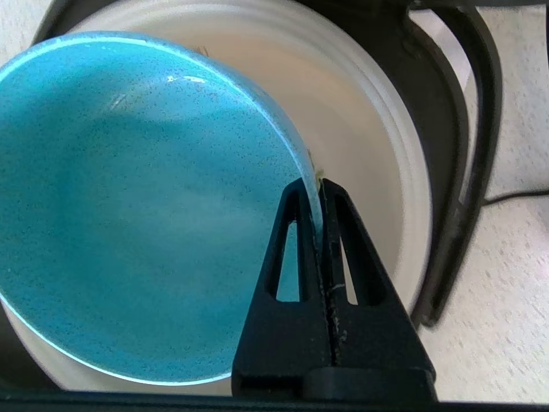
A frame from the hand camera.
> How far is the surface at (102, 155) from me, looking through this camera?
About 0.152 metres
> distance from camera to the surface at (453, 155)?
About 0.186 metres
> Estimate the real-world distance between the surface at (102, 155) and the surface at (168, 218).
About 0.037 metres
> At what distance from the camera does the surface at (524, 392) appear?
About 0.323 metres
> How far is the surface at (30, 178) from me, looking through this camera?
About 0.137 metres
